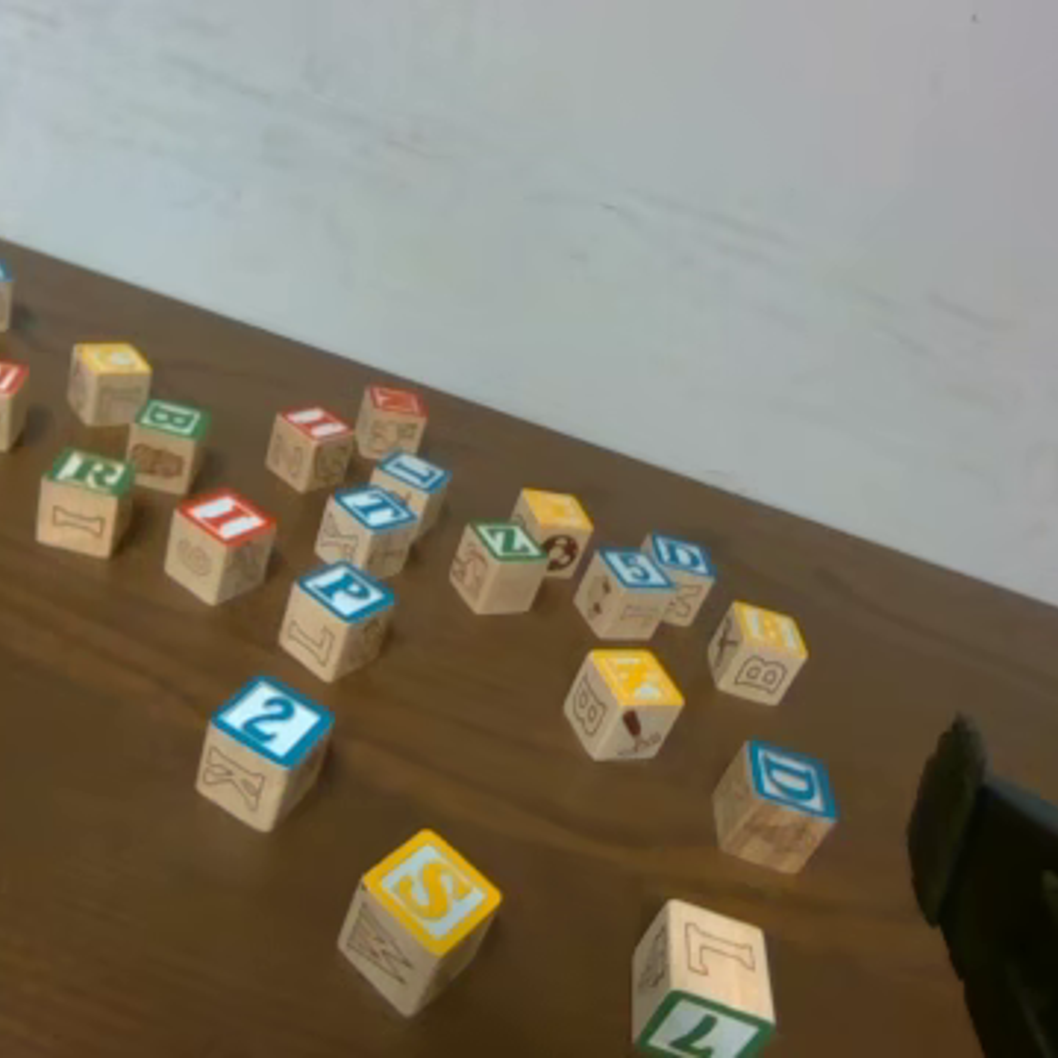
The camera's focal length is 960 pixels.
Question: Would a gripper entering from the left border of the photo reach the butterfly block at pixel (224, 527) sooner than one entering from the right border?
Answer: Yes

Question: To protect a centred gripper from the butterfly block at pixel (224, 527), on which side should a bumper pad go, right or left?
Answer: Left

